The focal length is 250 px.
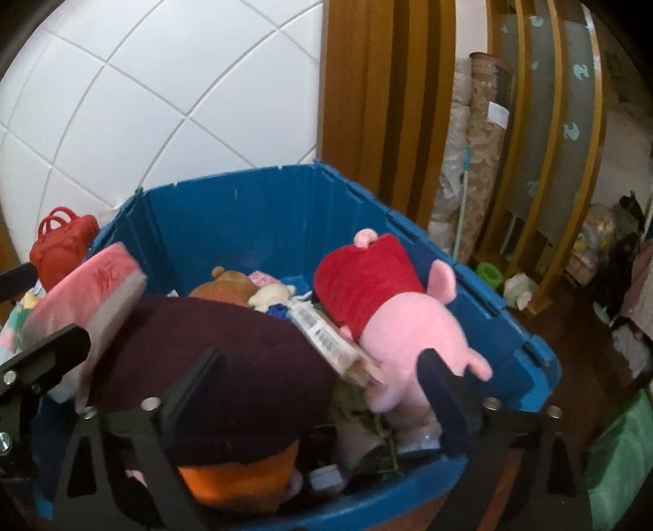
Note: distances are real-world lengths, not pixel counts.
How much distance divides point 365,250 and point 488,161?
0.966 m

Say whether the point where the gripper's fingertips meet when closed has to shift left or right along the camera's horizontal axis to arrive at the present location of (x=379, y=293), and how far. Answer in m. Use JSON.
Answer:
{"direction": "right", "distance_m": 0.046}

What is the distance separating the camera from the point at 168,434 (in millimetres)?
52

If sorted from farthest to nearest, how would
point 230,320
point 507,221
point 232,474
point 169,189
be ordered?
point 507,221
point 169,189
point 230,320
point 232,474

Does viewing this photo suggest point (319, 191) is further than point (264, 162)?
No

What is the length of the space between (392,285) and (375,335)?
50 mm

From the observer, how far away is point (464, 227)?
98.4cm

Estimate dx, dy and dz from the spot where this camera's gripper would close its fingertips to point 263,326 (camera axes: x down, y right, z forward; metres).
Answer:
(0.001, -0.046, 0.059)

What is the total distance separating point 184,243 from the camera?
50.2 cm

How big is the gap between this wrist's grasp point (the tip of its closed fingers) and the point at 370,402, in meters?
0.062

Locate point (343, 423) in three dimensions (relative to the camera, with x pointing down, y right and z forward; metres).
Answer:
(0.132, 0.020, 0.200)

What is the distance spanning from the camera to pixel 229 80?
0.561 meters

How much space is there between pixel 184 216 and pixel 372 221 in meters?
0.394

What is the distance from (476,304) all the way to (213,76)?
0.864 m

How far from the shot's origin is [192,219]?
0.481 meters

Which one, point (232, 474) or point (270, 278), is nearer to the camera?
point (232, 474)

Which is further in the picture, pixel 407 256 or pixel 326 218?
pixel 326 218

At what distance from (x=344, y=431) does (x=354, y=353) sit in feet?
0.295

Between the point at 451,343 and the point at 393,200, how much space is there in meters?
0.793

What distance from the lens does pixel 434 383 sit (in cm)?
8.5

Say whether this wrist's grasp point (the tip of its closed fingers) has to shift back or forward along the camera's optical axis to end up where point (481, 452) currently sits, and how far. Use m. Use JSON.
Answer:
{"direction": "back", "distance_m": 0.085}

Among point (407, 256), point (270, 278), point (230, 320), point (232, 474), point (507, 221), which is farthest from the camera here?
point (507, 221)

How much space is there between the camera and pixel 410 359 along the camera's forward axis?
150 millimetres

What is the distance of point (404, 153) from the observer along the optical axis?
0.748m

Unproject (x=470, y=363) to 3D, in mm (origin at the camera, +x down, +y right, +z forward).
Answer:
(61, 105, 149)

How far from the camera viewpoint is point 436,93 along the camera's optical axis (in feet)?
2.067

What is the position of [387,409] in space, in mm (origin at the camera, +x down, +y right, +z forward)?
(89, 44, 150)
